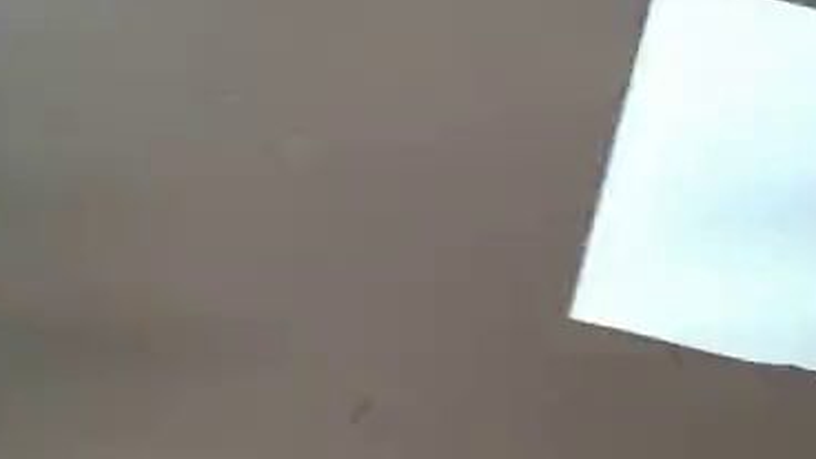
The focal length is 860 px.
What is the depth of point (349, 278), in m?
0.527
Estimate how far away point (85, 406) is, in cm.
54.0
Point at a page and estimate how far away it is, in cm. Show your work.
Location: (752, 89)
Edge pixels: (685, 345), (776, 0)
Size in pixels = sqrt((776 - 685)^2 + (345 - 0)^2) = 357 px
True size ≈ 21.2 cm
Distance = focal length * true size / size in pixels = 860 * 21.2 / 357 = 51.1 cm
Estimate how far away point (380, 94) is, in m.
0.502
